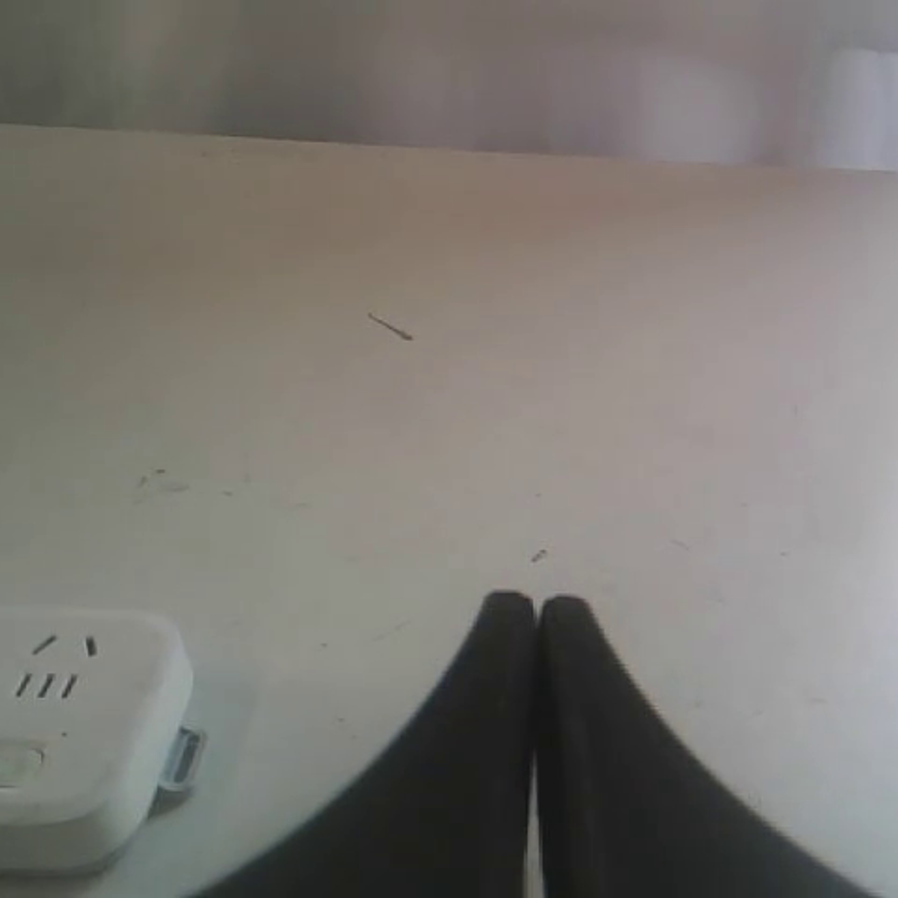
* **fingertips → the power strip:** 17.6cm
